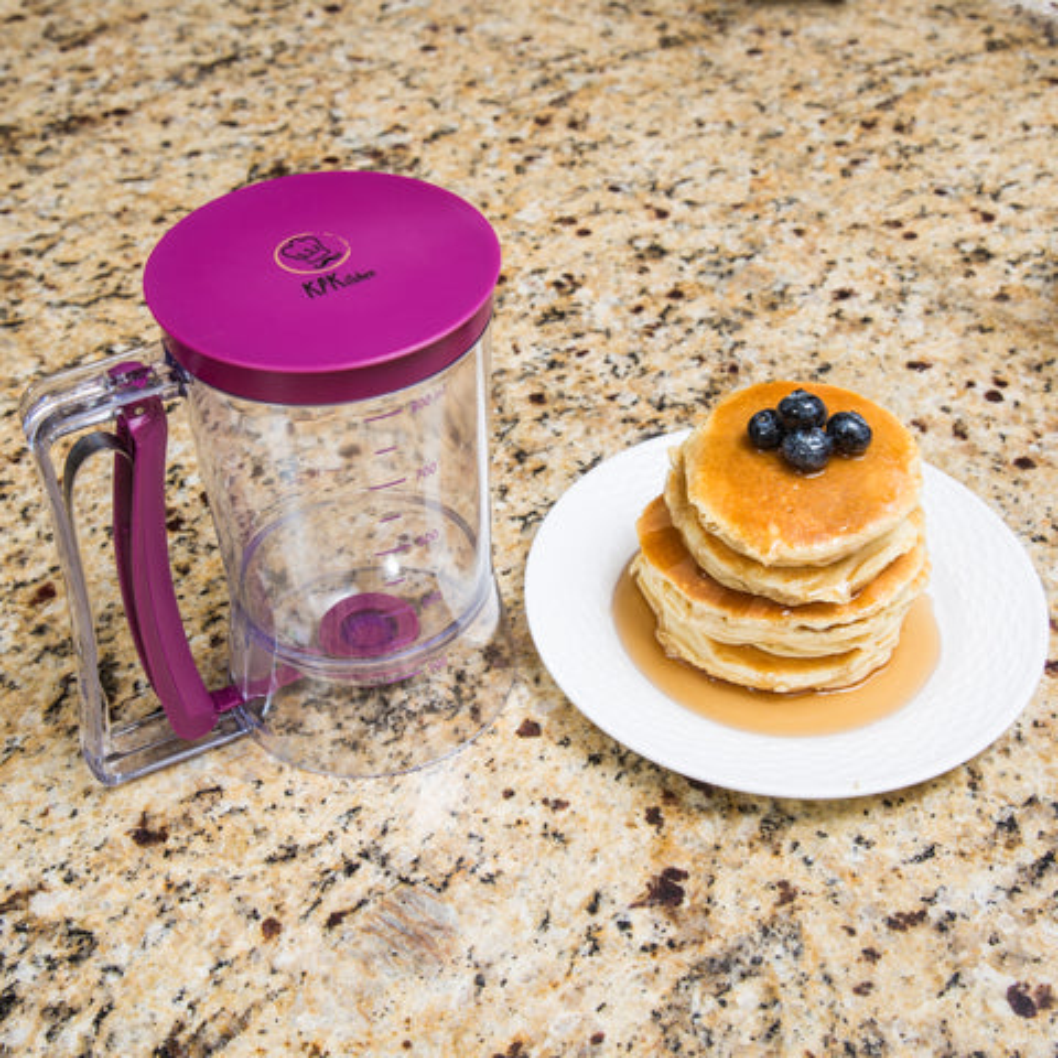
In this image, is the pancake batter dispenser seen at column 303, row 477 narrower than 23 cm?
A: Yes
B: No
A
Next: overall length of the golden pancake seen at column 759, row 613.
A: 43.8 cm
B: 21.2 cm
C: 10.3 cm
C
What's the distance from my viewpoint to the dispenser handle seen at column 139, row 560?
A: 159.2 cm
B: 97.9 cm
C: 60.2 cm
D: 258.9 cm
C
